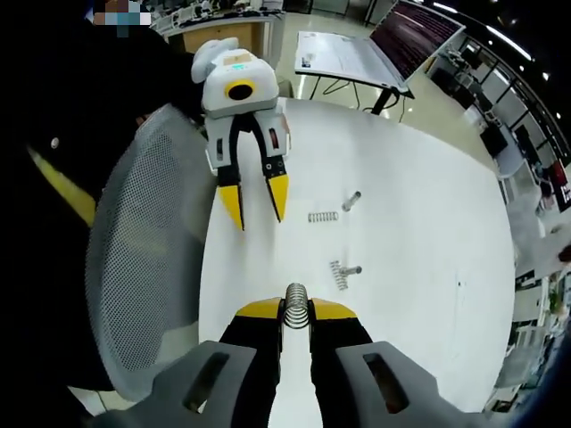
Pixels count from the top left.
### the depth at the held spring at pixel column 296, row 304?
Around 118 mm.

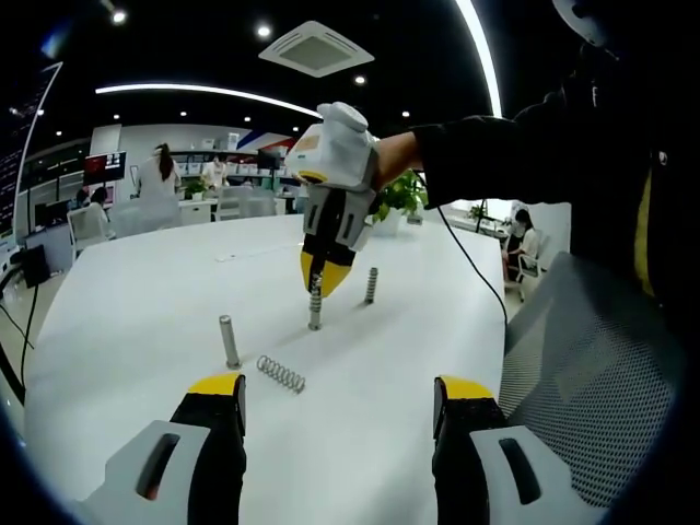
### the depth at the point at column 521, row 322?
Around 288 mm.

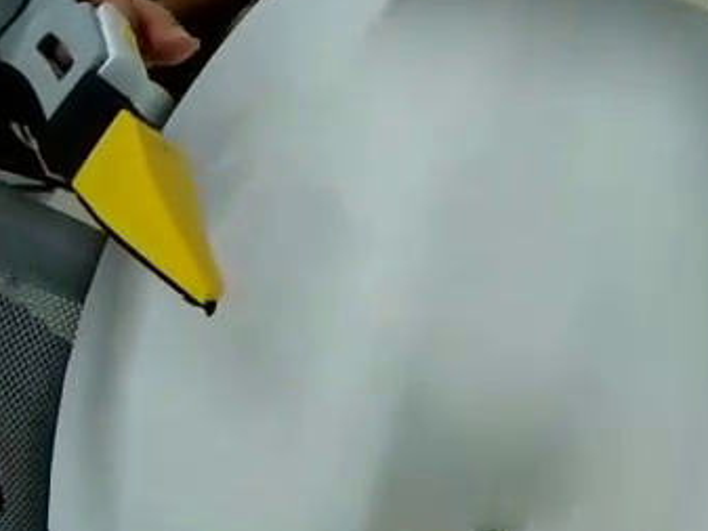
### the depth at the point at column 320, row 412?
Around 153 mm.

